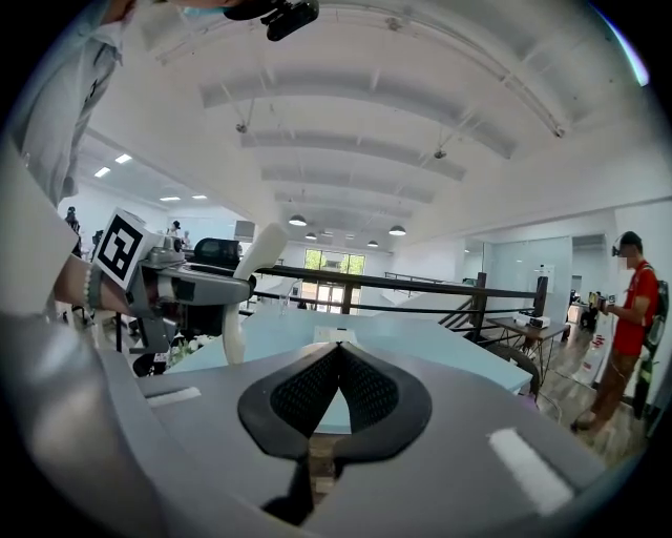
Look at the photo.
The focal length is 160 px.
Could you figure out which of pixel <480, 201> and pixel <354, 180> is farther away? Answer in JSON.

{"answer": "pixel <354, 180>"}

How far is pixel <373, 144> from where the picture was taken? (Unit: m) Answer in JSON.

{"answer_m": 2.99}

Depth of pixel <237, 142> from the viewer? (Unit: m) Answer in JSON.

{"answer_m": 2.82}

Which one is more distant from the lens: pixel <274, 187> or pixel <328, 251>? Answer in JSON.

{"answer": "pixel <328, 251>"}

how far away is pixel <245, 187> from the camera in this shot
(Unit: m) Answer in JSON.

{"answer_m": 3.93}

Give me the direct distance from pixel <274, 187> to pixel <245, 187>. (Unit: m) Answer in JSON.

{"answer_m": 1.31}

